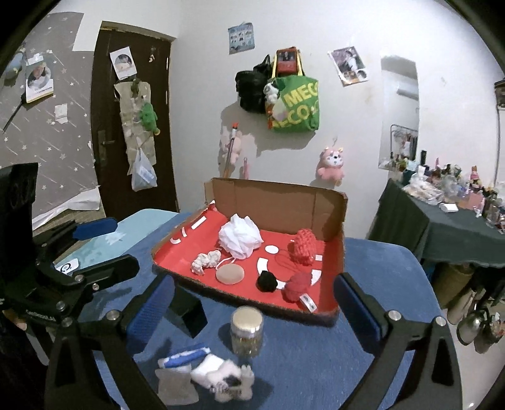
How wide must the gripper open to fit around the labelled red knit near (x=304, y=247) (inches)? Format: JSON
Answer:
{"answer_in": 1.9}
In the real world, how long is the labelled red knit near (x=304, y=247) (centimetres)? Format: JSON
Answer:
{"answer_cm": 7.8}
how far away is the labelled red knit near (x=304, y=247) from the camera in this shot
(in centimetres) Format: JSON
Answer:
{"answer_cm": 38.9}
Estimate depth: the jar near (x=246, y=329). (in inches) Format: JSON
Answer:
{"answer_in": 7.6}
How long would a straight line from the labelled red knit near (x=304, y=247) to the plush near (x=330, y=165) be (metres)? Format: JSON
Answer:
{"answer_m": 0.929}
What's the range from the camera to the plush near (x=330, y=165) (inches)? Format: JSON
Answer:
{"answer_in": 44.6}
